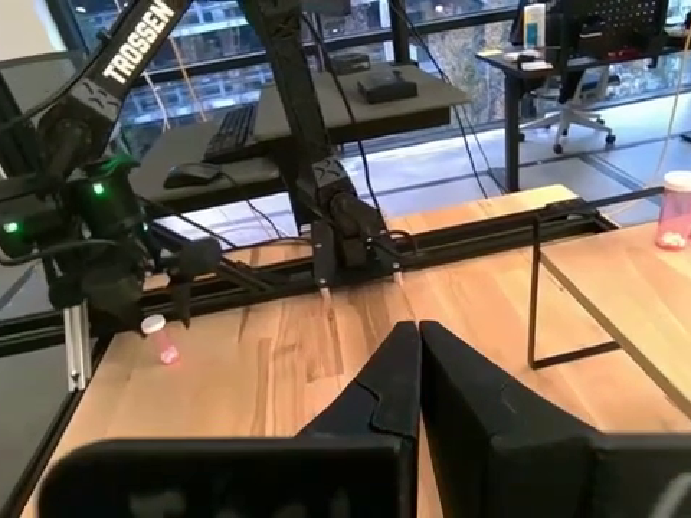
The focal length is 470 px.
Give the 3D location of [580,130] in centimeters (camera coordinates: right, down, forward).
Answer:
(173.8, -95.1, 331.7)

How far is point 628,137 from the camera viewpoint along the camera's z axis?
10.127ft

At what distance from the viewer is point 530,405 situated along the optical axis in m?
0.065

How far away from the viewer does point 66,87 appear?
1.461 ft

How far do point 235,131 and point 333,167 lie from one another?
616mm

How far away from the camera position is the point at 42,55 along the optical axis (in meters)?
2.288

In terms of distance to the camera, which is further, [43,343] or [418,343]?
[43,343]

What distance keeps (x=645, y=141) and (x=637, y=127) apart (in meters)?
0.286

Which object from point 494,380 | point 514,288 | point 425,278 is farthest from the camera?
point 425,278

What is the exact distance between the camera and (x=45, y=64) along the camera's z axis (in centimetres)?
229.9

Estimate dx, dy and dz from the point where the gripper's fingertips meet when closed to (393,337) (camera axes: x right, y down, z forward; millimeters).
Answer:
(-8, -2, -12)

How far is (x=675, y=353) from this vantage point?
278mm

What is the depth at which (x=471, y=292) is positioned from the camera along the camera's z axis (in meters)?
0.608

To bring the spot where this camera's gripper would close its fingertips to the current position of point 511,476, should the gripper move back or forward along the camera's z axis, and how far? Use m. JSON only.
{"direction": "back", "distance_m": 0.058}

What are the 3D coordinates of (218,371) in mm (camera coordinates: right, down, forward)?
(-150, 135, 568)

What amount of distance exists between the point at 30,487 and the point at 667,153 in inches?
133.16

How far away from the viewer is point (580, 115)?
3.093 metres

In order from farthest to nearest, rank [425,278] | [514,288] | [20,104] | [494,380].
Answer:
[20,104], [425,278], [514,288], [494,380]

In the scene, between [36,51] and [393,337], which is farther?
[36,51]

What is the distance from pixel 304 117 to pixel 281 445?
58.7 centimetres

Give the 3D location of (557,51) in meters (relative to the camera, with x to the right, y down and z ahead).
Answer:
(0.955, -0.936, 2.025)

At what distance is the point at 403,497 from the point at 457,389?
37 mm

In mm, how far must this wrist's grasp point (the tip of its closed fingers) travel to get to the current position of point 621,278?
314

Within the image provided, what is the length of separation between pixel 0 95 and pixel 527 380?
24.71 inches

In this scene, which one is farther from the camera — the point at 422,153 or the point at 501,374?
the point at 422,153

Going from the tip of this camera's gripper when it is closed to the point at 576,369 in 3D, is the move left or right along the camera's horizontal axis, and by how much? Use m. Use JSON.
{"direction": "right", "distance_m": 0.221}

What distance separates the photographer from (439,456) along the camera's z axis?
0.273 feet
